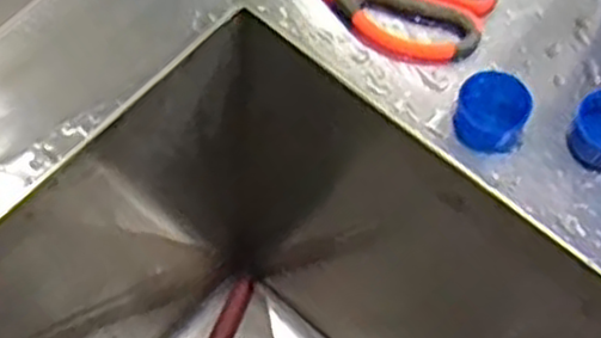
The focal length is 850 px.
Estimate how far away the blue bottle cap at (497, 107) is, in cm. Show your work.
Edge pixels: (491, 70), (491, 155)
True span ≈ 4.7 cm
Span in the image = 155 − 70 = 85 px
Depth = focal length × true span / span in the image = 850 × 4.7 / 85 = 47.0 cm
